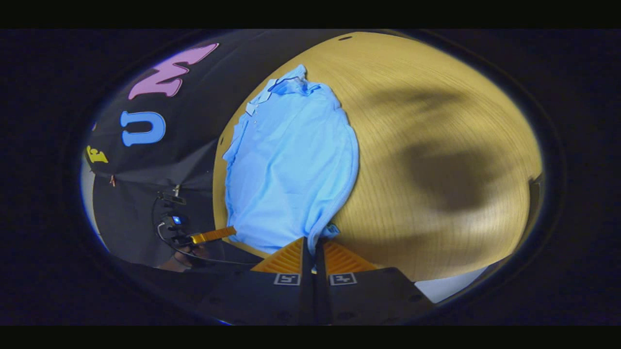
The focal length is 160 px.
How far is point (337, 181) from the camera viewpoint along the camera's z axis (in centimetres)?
16.6

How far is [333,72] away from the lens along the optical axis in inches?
8.48

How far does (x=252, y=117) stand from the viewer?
0.412 meters

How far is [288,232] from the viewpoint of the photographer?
214mm

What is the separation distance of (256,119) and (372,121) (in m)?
0.328

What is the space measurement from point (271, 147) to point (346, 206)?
0.643 feet

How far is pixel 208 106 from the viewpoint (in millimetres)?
542

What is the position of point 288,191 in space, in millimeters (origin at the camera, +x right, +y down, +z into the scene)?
(-24, 2, 228)

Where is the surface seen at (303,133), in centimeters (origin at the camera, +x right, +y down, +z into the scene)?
(-0.4, -9.4, 22.4)

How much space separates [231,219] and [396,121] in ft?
1.543

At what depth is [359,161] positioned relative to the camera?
0.165 m

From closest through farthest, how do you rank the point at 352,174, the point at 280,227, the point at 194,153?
the point at 352,174 < the point at 280,227 < the point at 194,153

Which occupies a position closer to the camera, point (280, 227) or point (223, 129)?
point (280, 227)

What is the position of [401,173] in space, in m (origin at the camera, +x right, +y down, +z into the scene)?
(0.090, -0.017, 0.131)

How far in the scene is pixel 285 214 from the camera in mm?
226

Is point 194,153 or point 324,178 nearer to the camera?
point 324,178

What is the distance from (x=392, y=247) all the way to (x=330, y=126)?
176 mm

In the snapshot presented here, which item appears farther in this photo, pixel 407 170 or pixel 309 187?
pixel 309 187

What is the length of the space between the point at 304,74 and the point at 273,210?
337 millimetres

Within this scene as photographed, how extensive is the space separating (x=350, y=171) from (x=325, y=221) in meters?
0.063

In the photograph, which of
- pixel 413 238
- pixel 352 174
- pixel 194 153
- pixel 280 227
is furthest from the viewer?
pixel 194 153

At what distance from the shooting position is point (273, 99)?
326mm

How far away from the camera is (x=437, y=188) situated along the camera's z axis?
0.341 feet
